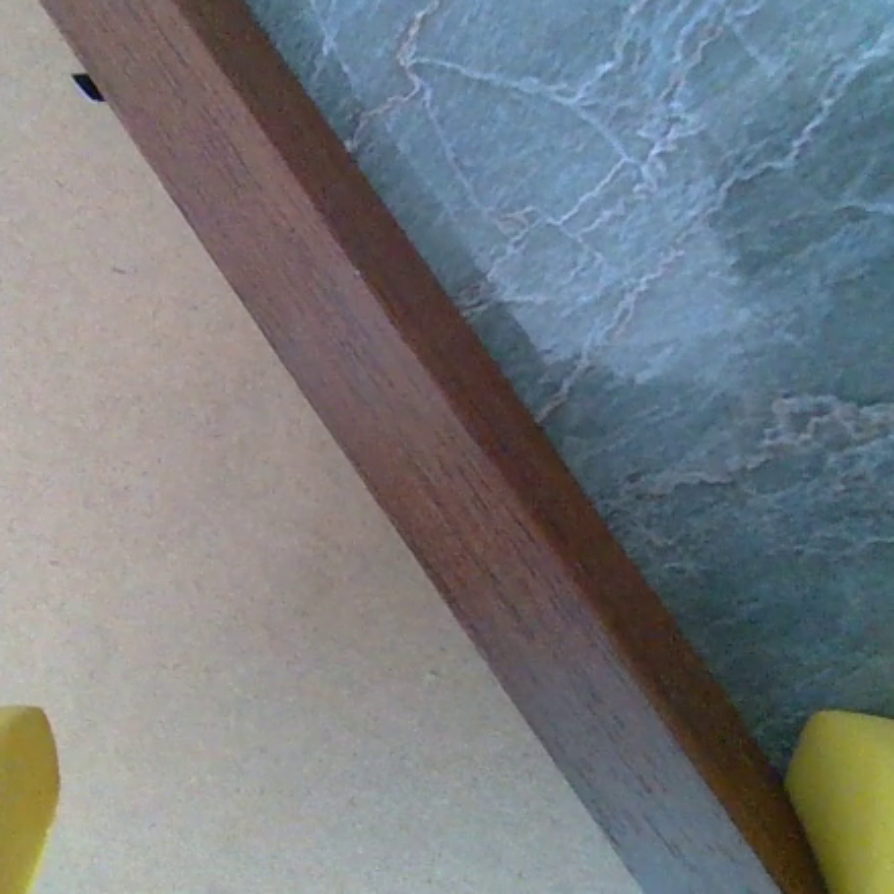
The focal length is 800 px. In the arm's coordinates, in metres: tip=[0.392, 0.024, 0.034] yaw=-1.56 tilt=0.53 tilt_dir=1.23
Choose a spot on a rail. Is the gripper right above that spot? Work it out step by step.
Rail: at (437, 458)
Spot straight below the gripper: (489, 675)
Offset right in the picture ≈ 0.000 m
Offset up in the picture ≈ 0.035 m
Picture right, in the arm's axes = (cos(yaw), sin(yaw)) = (cos(-1.56), sin(-1.56)) = (0.011, -1.000)
Picture up, in the arm's axes = (-sin(yaw), cos(yaw)) = (1.000, 0.011)
Move = offset right × picture right + offset up × picture up = 0.000 × (0.011, -1.000) + 0.035 × (1.000, 0.011) = (0.035, 0.000) m
Target = tip + move = (0.392, 0.024) + (0.035, 0.000) = (0.427, 0.024) m
Distance to move = √(0.035² + 0.000²) = 0.035 m
Lined up (within 0.02 m)? 0.035 ≥ 0.02, so no
